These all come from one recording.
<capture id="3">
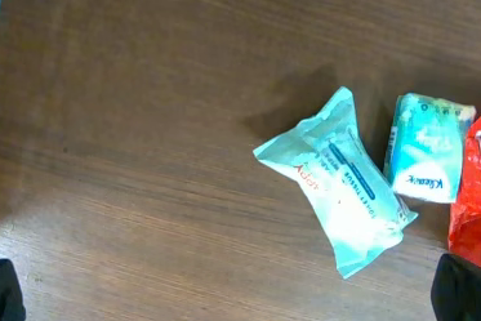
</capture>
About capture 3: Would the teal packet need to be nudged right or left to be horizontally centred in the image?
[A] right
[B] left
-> B
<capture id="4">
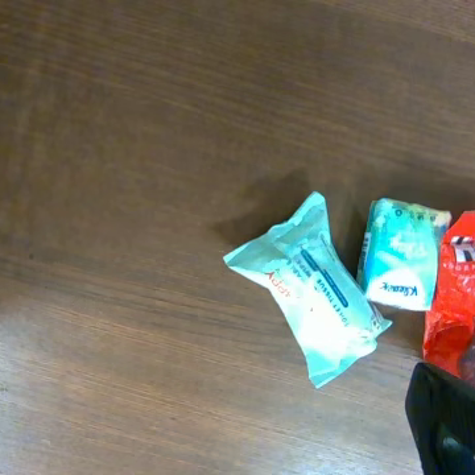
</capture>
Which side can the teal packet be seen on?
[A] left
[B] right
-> B
